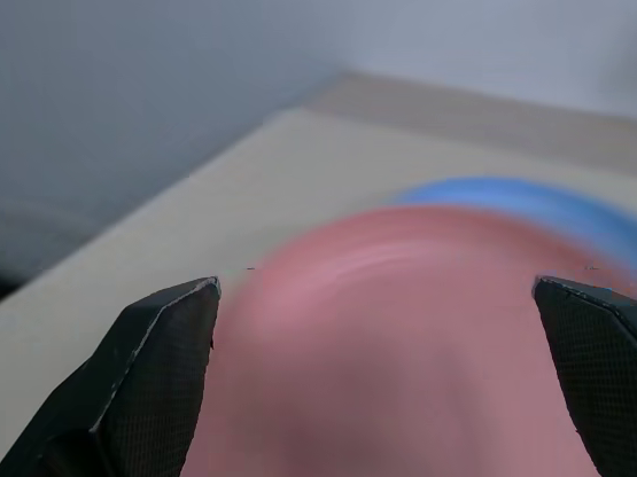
Input: Which is closer to where the photo was taken from, the spot at pixel [121, 382] or the spot at pixel [203, 329]? Format: JSON
Output: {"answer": "spot at pixel [121, 382]"}
Input: What's the camera's distance to the spot at pixel [312, 235]? [millimeters] Format: JSON
Output: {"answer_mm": 237}
Input: dist the spot at pixel [426, 323] to the spot at pixel [203, 329]? [millimeters] Format: JSON
Output: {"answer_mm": 134}
Input: How far does the spot at pixel [426, 323] lie from the point of view of this shot? [millimeters] Format: JSON
Output: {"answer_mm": 204}
Input: Tell me the distance from the viewpoint to the spot at pixel [141, 212]. [millimeters] Format: JSON
Output: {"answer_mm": 309}
